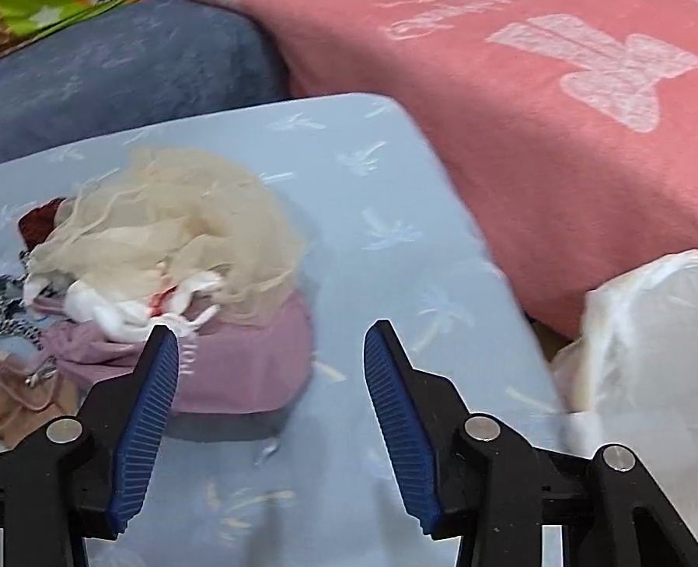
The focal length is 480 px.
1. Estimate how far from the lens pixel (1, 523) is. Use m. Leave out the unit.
0.058
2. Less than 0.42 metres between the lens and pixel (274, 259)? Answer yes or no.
yes
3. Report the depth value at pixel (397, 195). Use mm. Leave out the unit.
382
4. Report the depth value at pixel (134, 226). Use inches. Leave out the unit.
10.2
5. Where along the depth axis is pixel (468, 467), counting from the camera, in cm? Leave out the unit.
7.3
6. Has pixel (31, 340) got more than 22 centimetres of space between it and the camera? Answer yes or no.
yes
